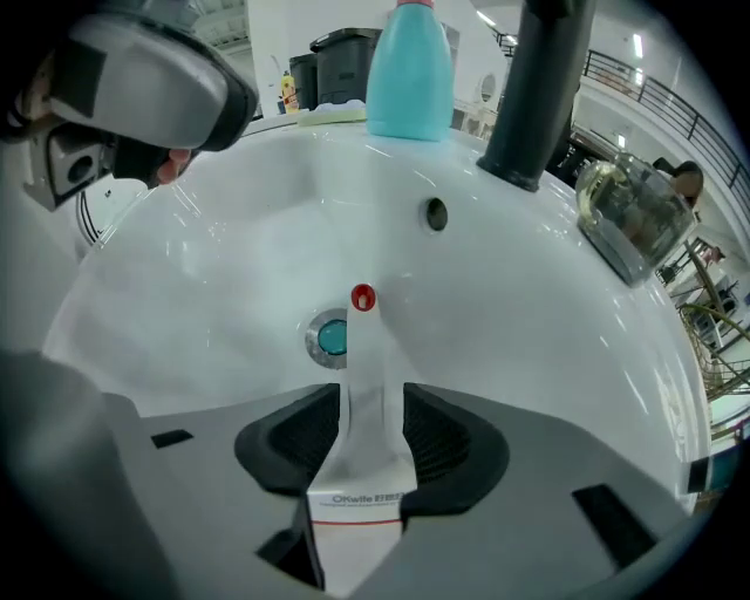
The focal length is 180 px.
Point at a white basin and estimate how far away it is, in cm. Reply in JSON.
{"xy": [223, 236], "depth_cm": 21.1}
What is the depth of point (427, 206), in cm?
10.1
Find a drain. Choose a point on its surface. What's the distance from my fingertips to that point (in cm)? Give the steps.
Where the fingertips would meet: pixel (362, 380), depth: about 10.7 cm
Drain: pixel (332, 338), depth: about 16.2 cm
Ahead = object depth - fingertip depth = 16.2 - 10.7 = 5.5 cm
Right of the fingertips: about -3.1 cm
Down from the fingertips: about -1.5 cm
Distance = sqrt(ahead^2 + right^2 + down^2) = sqrt(5.5^2 + (-3.1)^2 + (-1.5)^2) = 6.5 cm
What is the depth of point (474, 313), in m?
0.090
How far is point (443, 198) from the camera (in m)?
0.090
